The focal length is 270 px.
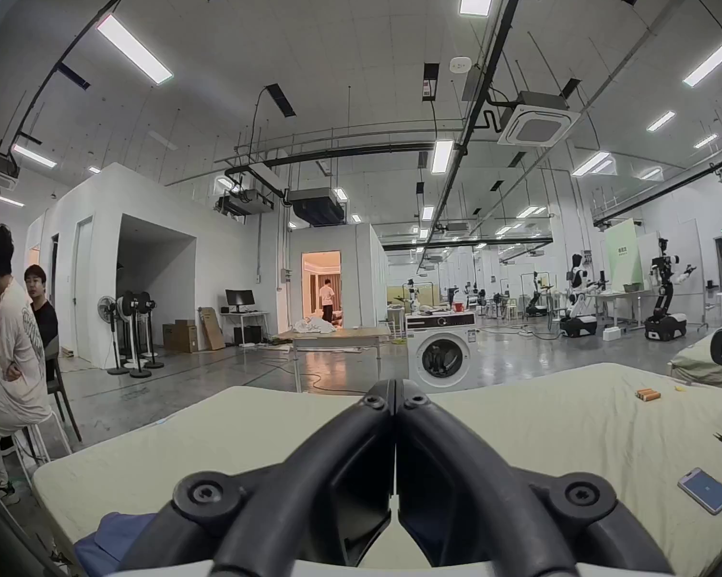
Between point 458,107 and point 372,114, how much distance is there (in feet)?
6.852

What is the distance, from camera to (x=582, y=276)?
3.874 metres

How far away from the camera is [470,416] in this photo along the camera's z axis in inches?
33.84

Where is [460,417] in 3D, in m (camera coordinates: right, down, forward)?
(0.339, 0.470, 0.861)

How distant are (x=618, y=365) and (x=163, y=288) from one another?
7.119m

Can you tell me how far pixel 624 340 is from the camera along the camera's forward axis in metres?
2.883

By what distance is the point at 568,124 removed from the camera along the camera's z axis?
8.576 ft

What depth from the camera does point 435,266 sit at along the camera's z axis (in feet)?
28.030

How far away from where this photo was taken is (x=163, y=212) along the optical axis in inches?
163.26

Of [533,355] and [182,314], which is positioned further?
[182,314]

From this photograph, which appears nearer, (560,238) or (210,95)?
(210,95)

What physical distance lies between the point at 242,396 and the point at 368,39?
207.79 inches

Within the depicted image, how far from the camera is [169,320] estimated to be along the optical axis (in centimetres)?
507.2

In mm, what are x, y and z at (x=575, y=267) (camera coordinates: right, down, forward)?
(4046, -324, 4053)

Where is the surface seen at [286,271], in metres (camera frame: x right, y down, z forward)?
(-2.061, -0.459, 7.366)

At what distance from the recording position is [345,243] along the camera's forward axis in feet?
24.502

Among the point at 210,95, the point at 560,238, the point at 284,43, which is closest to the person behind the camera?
the point at 284,43

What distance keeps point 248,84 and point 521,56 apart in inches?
217.35

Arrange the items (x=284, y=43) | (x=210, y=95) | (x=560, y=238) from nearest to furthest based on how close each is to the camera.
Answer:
(x=284, y=43), (x=210, y=95), (x=560, y=238)

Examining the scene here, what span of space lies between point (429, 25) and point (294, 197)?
4.671 metres

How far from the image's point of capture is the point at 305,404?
3.609 ft

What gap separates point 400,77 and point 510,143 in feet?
8.892

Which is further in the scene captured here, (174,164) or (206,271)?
(174,164)
